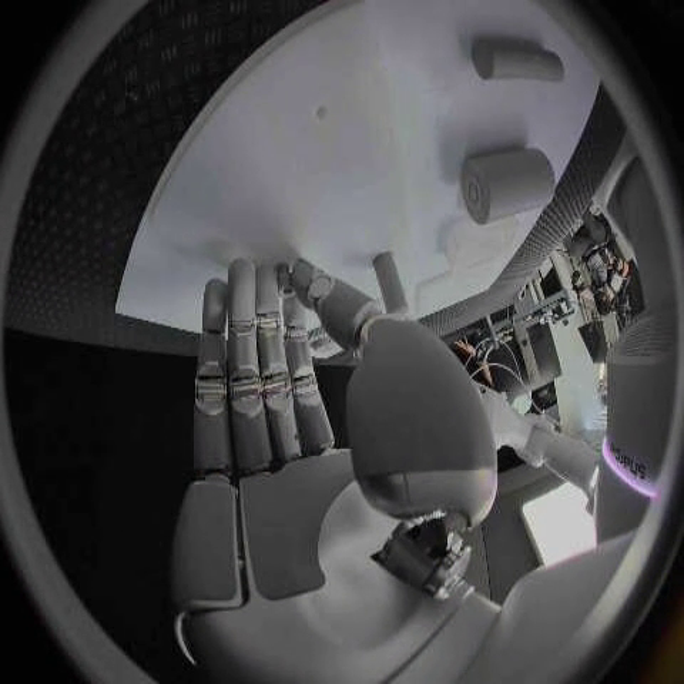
The distance between the lens and the spot at (177, 301) is 13.0 centimetres.
Seen from the camera, the spot at (195, 307) lies at a depth of 14.6 centimetres.
From where the picture was taken, the spot at (374, 238) is about 13.4 centimetres away.
The distance from the camera to the spot at (478, 255) is 17.5 centimetres.
The distance separating the spot at (195, 307) and the spot at (177, 301) is roughly 1.8 centimetres.
The distance between the lens and the spot at (207, 220) is 8.3 centimetres.
